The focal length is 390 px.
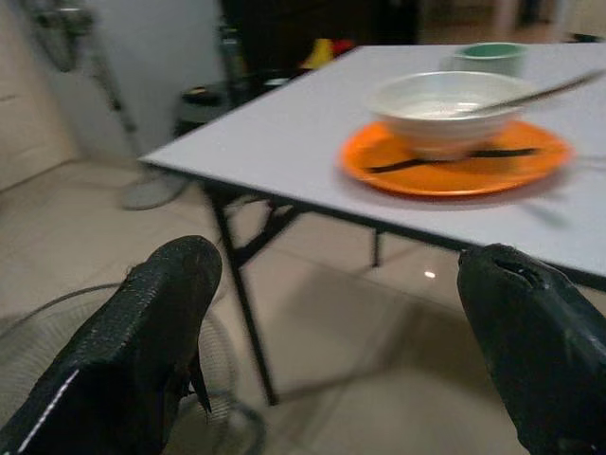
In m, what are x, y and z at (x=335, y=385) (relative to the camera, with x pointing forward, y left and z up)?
(0.946, -0.069, -0.383)

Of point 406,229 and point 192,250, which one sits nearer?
point 192,250

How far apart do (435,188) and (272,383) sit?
2.231ft

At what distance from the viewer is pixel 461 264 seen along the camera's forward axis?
0.10 metres

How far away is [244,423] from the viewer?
90.2cm

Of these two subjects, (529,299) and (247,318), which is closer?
(529,299)

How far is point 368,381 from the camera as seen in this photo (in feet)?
3.10

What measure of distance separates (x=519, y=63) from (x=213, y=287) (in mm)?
526

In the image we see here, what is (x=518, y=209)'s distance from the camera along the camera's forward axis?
0.33 m

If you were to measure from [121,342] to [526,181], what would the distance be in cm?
36.4

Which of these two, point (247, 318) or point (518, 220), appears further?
point (247, 318)

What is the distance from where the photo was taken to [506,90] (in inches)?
16.04

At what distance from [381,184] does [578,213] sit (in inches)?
6.53

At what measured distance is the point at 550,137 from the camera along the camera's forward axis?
39.0 centimetres

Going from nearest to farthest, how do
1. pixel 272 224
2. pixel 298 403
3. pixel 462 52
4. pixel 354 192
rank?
pixel 354 192 < pixel 462 52 < pixel 272 224 < pixel 298 403

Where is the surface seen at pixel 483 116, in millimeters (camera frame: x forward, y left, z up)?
(343, -156, 100)

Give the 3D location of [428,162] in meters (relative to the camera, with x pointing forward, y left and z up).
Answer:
(0.407, -0.127, 0.069)

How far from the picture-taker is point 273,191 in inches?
16.47

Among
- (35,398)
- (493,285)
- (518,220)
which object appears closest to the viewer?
(35,398)

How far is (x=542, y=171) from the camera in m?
0.35

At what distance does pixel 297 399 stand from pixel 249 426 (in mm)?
126

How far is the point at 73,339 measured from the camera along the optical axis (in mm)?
62
